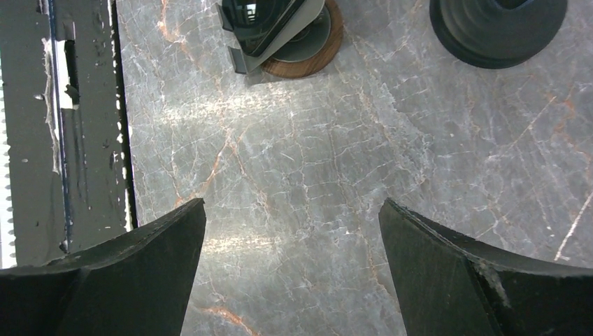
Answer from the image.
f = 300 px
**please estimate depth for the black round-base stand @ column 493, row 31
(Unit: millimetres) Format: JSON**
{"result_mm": 260}

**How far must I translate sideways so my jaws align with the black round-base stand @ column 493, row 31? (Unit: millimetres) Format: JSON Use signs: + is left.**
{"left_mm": -173}

